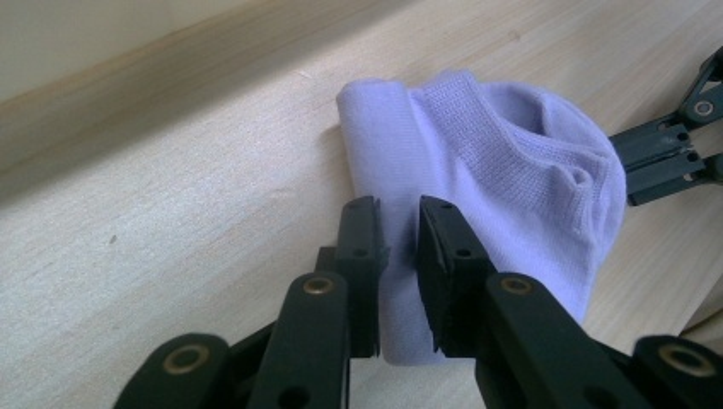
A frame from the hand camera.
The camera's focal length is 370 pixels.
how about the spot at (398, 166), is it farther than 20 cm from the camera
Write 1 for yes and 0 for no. 0
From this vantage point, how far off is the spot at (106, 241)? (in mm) Approximately 104 mm.
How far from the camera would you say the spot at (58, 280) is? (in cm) Approximately 9.9 cm.
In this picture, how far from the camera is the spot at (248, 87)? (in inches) Approximately 4.9 in.
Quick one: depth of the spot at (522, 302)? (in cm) Approximately 6.4 cm.
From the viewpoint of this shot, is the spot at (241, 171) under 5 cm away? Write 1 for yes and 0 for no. 0
